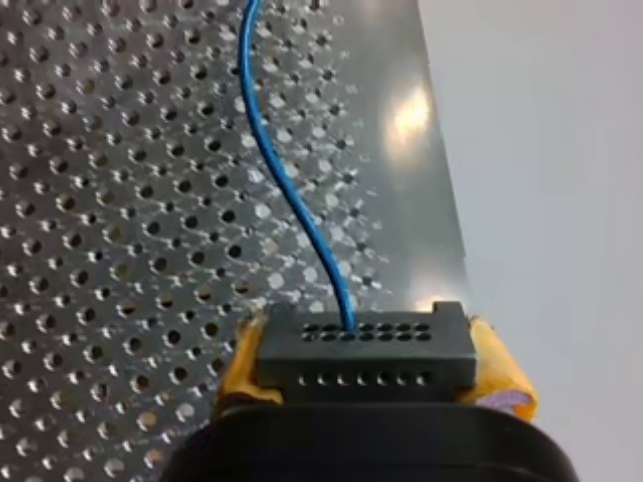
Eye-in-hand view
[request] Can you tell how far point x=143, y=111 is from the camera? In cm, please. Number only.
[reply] 33.8
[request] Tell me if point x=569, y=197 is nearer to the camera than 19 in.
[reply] Yes
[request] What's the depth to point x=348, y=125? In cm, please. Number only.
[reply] 35.1
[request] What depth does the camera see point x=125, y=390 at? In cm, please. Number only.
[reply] 32.5
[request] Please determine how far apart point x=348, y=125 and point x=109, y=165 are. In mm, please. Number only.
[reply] 133
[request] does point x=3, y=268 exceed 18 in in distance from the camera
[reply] No
